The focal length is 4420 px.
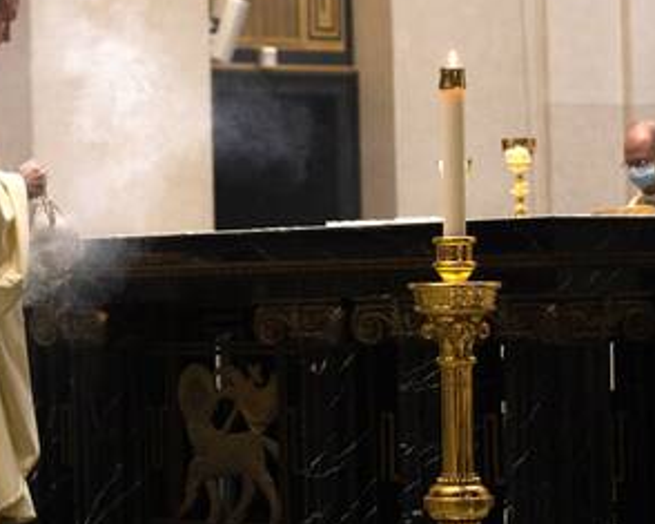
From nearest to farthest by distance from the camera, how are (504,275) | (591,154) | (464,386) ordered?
(464,386) → (504,275) → (591,154)

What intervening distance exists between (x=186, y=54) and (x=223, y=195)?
1.50 metres

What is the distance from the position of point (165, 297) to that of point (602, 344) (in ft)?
7.13

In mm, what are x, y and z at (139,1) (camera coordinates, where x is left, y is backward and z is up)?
(812, -19051, 1125)

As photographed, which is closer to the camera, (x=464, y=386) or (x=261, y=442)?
(x=464, y=386)

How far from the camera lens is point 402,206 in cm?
2072

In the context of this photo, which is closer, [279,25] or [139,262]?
[139,262]

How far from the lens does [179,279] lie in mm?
13270

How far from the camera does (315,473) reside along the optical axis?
12530 mm

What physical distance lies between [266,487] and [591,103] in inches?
345

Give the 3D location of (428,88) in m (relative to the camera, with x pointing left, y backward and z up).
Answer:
(-0.48, -20.84, 0.82)

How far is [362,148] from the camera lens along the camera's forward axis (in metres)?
21.0

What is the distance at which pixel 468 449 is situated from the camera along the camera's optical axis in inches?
357

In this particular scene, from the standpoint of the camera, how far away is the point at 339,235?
12.3 m

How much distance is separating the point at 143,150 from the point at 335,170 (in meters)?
2.17

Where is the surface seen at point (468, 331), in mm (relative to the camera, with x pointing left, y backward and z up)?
(-288, -9011, -140)

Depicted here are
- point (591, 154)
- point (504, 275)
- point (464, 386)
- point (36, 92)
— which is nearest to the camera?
point (464, 386)

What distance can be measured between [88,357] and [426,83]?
7.27 meters

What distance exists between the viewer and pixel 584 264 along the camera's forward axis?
455 inches

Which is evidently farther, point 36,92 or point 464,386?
point 36,92

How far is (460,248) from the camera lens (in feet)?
29.4

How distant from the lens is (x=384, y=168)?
2080 centimetres

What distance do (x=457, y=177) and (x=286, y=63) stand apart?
39.1 feet
